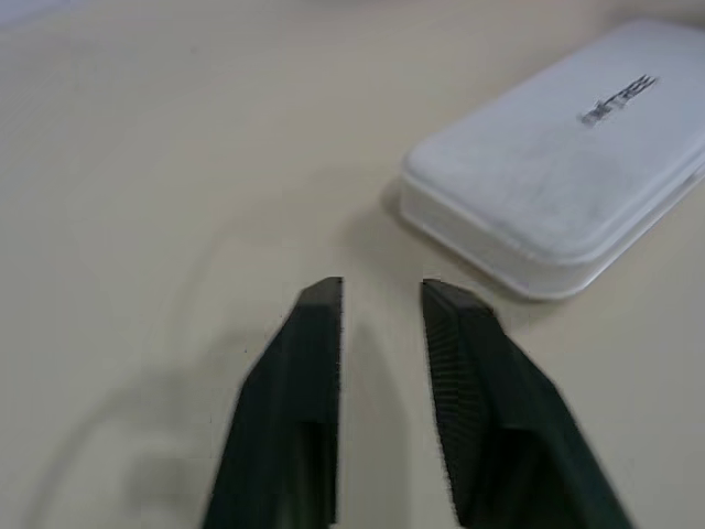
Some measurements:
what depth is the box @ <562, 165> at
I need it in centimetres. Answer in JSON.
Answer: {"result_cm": 14.7}
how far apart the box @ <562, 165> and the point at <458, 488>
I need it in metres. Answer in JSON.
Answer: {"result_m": 0.117}
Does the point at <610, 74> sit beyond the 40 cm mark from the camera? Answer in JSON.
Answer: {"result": false}
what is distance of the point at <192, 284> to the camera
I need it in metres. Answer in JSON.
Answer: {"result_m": 0.172}
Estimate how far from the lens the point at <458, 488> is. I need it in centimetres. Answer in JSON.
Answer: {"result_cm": 7.2}
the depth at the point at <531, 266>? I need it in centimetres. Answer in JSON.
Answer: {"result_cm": 13.4}
